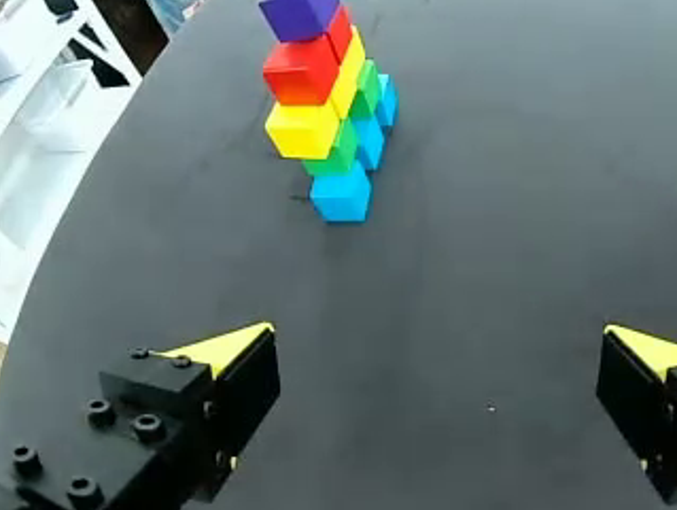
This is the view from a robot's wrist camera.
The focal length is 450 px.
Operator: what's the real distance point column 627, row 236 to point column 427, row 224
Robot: Measured in 3D, the distance from point column 627, row 236 to point column 427, row 224 is 13.2 cm.
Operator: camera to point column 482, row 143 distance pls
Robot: Point column 482, row 143 is at a depth of 30.5 cm.
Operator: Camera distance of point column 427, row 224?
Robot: The distance from the camera to point column 427, row 224 comes out to 29.2 cm.
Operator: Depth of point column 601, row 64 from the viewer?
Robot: The distance between the lens and point column 601, row 64 is 30.1 cm.
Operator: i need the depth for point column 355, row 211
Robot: The depth of point column 355, row 211 is 29.9 cm.
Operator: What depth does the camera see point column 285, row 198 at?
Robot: The estimated depth of point column 285, row 198 from the camera is 33.9 cm.
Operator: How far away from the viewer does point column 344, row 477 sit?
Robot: Point column 344, row 477 appears at a camera distance of 23.7 cm.
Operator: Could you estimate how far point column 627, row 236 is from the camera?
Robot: Point column 627, row 236 is at a depth of 23.8 cm.
